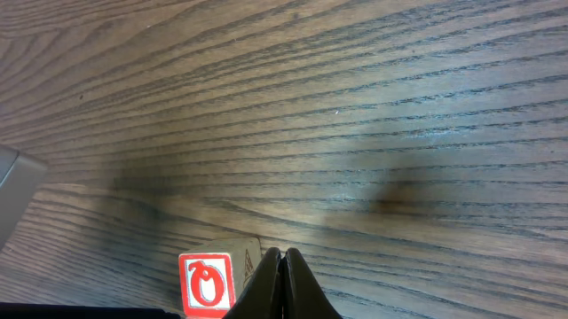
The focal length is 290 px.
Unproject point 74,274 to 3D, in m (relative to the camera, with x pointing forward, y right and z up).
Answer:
(0.209, -0.152, -0.085)

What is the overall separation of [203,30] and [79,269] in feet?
0.624

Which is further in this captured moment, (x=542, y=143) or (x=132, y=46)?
(x=132, y=46)

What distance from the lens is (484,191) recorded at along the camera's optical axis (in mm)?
119

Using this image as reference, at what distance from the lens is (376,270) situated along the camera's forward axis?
0.134 meters

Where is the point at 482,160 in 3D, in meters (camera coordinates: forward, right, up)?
(0.119, 0.084, -0.001)

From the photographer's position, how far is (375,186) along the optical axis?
0.135 m

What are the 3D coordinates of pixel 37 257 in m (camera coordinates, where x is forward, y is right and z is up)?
(0.225, -0.192, -0.078)

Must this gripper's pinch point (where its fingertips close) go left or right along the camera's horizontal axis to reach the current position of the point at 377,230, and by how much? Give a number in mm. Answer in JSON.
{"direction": "right", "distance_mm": 45}

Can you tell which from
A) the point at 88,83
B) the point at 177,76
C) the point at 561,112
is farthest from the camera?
the point at 88,83

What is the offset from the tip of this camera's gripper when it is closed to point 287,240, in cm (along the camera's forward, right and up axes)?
(5.5, 0.3, -0.8)

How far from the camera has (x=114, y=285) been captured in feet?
0.636

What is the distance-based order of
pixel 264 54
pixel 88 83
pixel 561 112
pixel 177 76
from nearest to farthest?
pixel 561 112, pixel 264 54, pixel 177 76, pixel 88 83

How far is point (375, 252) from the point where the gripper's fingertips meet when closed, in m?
0.060

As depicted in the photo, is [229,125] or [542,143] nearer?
[542,143]

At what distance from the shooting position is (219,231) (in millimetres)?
165

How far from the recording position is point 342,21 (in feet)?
0.468

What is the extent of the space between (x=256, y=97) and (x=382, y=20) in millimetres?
74

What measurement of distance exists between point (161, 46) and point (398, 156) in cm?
15.8

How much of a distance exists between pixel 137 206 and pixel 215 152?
7.0 centimetres

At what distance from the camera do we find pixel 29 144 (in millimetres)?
233

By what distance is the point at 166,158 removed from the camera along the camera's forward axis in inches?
7.10

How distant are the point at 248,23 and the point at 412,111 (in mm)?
101

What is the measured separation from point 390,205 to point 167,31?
16.9 centimetres

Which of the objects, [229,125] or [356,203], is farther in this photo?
[229,125]

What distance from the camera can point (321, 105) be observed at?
0.145m

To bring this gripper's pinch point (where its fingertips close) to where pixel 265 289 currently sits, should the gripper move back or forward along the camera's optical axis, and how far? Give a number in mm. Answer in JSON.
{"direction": "back", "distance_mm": 29}
